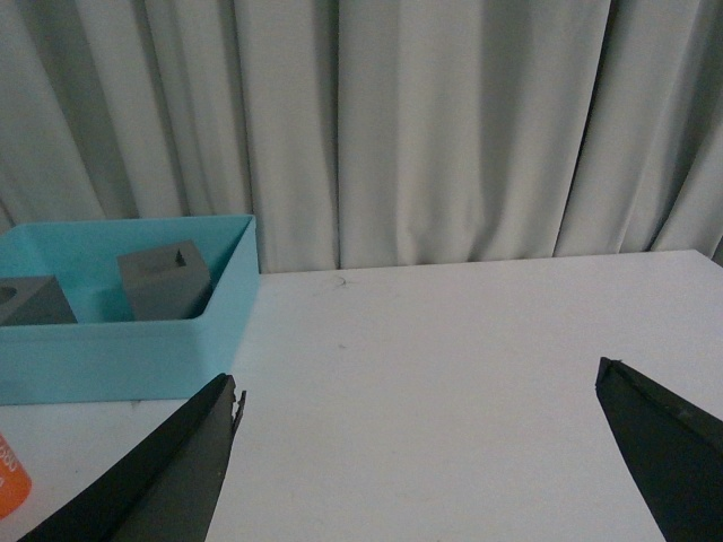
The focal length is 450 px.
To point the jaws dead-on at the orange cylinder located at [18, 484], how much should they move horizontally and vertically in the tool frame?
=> Left 28.4 cm and down 25.4 cm
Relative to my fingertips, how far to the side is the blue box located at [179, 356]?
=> Left 18.1 cm
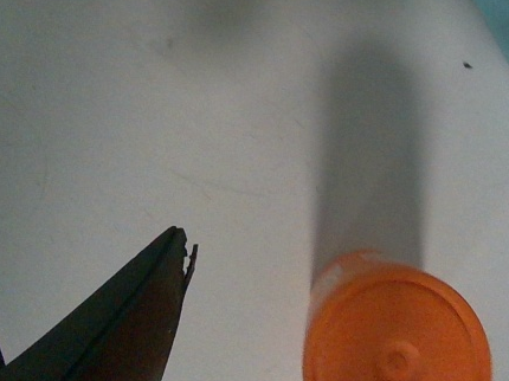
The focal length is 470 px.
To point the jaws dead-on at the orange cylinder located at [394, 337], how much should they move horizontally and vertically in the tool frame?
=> Right 0.9 cm and down 2.6 cm
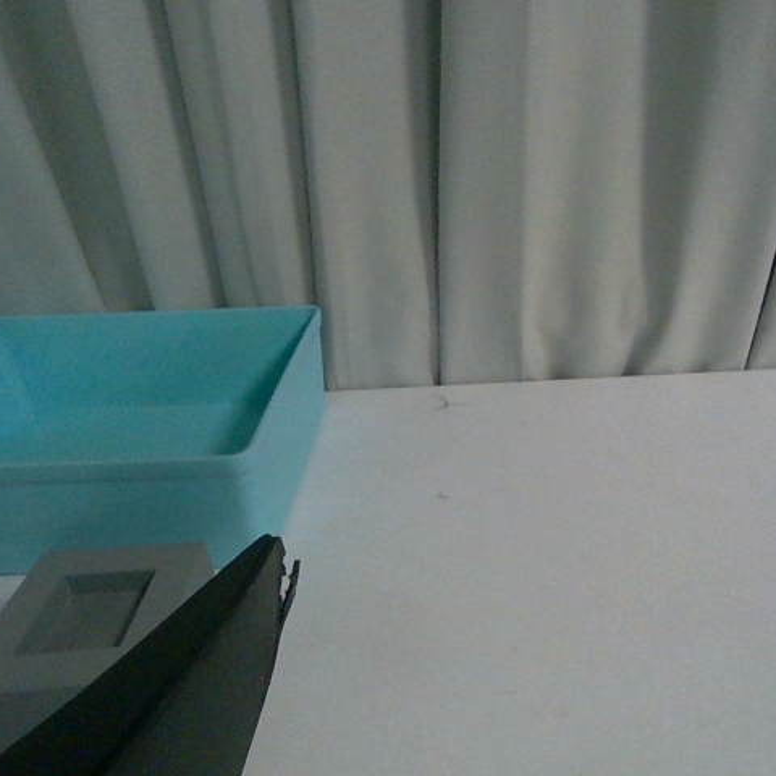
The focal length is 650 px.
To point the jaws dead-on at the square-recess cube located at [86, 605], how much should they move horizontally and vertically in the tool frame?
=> Left 21.7 cm and down 20.6 cm
